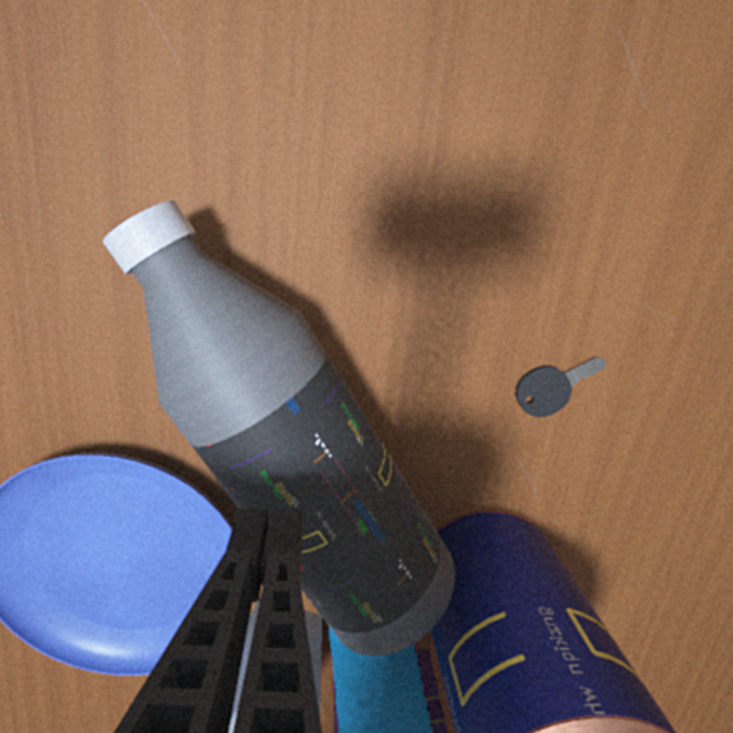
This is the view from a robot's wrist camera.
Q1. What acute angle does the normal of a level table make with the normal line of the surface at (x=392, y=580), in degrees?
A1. Approximately 23°.

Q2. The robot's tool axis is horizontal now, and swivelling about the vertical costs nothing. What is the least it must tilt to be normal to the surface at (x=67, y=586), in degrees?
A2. Approximately 90°.

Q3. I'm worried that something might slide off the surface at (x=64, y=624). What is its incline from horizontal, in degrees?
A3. Approximately 23°.

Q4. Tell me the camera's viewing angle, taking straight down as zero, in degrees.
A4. Approximately 20°.

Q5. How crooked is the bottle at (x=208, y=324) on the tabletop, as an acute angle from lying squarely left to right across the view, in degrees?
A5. Approximately 61°.

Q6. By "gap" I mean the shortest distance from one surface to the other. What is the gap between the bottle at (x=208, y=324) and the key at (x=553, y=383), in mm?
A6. Approximately 68 mm.

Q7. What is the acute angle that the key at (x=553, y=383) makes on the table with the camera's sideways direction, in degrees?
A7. Approximately 38°.

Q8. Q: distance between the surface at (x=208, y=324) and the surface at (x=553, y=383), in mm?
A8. Approximately 165 mm.

